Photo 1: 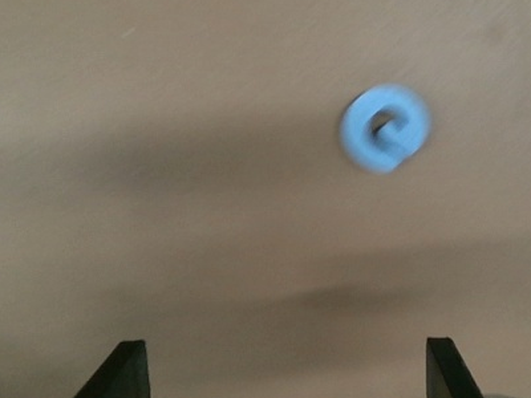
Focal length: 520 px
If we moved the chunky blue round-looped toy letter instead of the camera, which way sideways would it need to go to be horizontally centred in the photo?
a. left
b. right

a.

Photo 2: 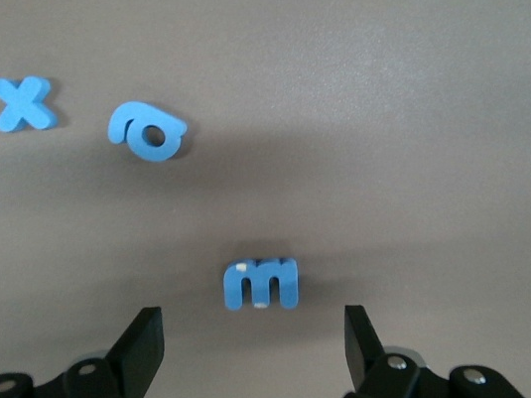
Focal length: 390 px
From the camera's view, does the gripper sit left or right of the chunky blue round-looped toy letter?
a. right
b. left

a.

